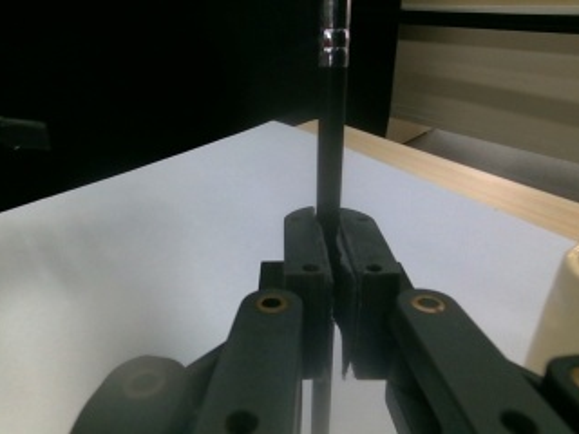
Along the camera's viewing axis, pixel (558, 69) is 120 cm out.
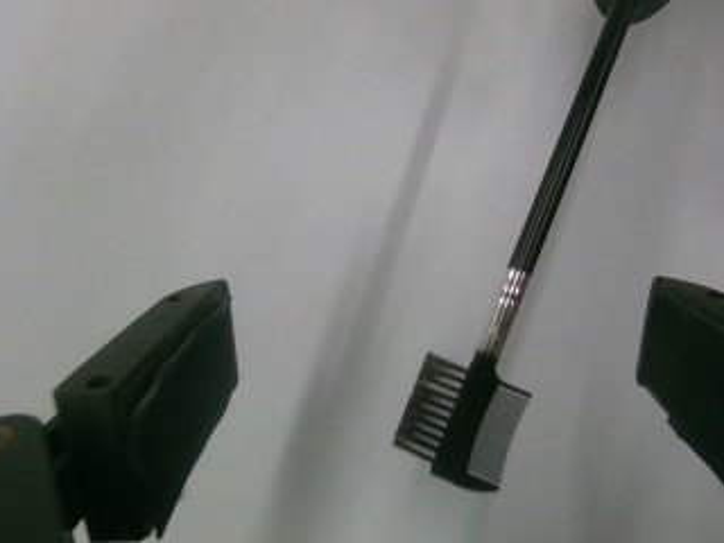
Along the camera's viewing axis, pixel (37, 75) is 19 cm out.
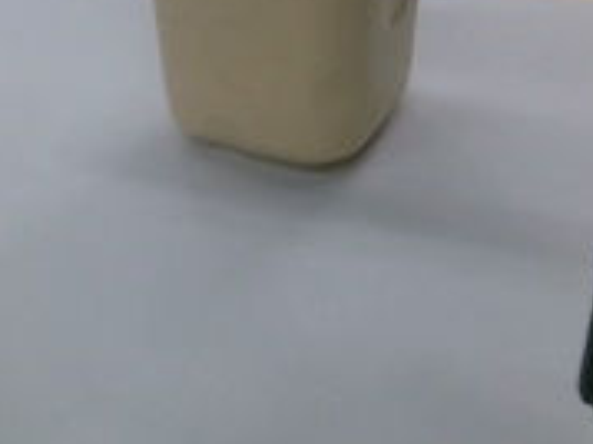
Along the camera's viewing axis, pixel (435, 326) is 21 cm out.
